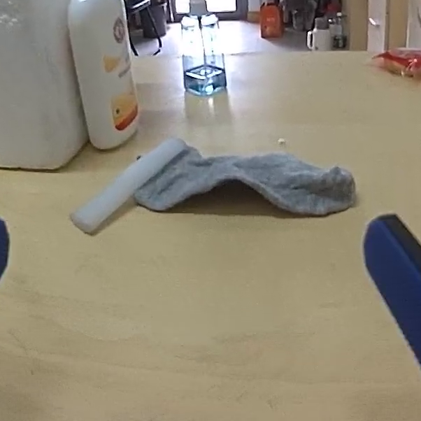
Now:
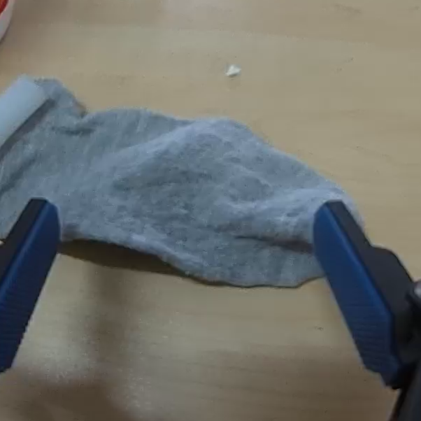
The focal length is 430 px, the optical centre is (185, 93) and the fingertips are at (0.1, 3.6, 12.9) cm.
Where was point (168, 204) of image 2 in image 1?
[258, 177]
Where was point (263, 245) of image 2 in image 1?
[307, 192]
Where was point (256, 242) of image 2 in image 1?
[303, 190]
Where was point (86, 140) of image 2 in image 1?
[208, 168]
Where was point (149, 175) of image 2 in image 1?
[248, 165]
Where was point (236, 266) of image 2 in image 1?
[295, 203]
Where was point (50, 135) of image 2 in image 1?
[188, 166]
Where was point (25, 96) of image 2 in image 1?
[173, 146]
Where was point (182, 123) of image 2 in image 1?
[260, 154]
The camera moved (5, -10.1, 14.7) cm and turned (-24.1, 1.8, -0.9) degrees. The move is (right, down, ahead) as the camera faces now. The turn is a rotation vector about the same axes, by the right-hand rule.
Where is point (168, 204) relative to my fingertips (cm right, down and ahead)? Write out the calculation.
In image 1: (258, 177)
Lens distortion: small
Corrected for the turn = (258, 177) rotated by (24.1, -1.8, 0.9) degrees = (245, -6)
Disparity in y = -6 - 204 = -210 px
Pixels from centre = -6 - 93 = -99 px
Depth = (focal length × move down - pixels from centre × move ahead) / disparity = (430 × (-10.1) - (-99) × 14.7) / (-210) = (-4343 - (-1455.3)) / (-210) = -2887.7 / (-210) = 13.8 cm
Right of the camera = (x - centre x) × depth / focal length = (168 - 185) × 13.8 / 430 = -0.5 cm
Down from the camera = (y - centre y) × depth / focal length = (204 - 93) × 13.8 / 430 = 3.6 cm
Offset = (right, down, depth) - fingertips = (-0.5, 3.6, 13.8) - (0.1, 3.6, 12.9) = (-0.6, 0.0, 0.9) cm
Between the fingers? maybe
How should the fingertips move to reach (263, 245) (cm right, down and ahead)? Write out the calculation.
In image 1: (307, 192)
Lens distortion: large, but it mostly cancels out here
Corrected for the turn = (307, 192) rotated by (24.1, -1.8, 0.9) degrees = (291, 10)
Disparity in y = 10 - 245 = -235 px
Pixels from centre = 10 - 93 = -83 px
Depth = (focal length × move down - pixels from centre × move ahead) / disparity = (430 × (-10.1) - (-83) × 14.7) / (-235) = (-4343 - (-1220.1)) / (-235) = -3122.9 / (-235) = 13.3 cm
Right of the camera ≈ 2.6 cm
Down from the camera ≈ 5.0 cm
Offset = (right, down, depth) - fingertips = (2.6, 5.0, 13.3) - (0.1, 3.6, 12.9) = (2.5, 1.4, 0.4) cm
Between the fingers? maybe
